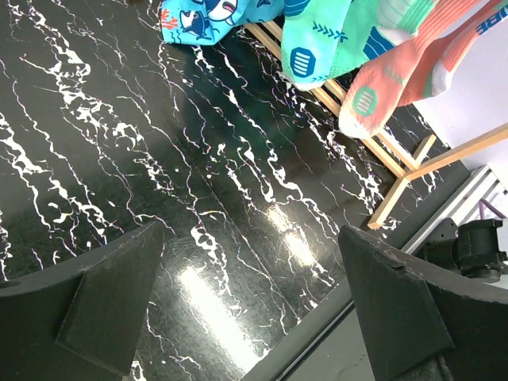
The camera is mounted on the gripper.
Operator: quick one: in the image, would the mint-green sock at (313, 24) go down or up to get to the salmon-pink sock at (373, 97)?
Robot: down
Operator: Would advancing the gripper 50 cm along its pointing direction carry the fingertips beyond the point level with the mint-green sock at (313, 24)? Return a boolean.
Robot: true
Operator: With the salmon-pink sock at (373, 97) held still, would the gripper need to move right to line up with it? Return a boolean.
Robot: true
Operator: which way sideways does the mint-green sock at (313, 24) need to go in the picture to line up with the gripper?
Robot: left
